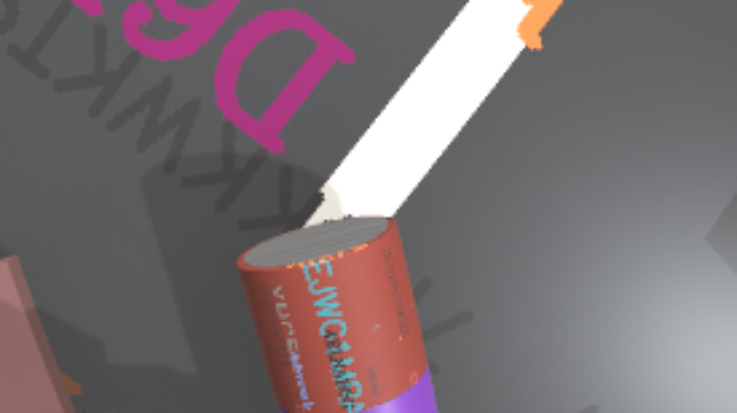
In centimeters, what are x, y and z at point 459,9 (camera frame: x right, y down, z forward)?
(1.6, -3.4, 12.9)

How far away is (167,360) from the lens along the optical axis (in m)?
0.130

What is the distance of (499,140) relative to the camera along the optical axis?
13.3cm

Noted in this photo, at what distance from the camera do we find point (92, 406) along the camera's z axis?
5.06 inches

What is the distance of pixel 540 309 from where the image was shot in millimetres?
140

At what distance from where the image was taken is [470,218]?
5.31 inches

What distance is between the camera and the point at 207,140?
125mm

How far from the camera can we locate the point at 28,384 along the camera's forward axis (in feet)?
0.394

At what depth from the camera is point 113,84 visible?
0.121m
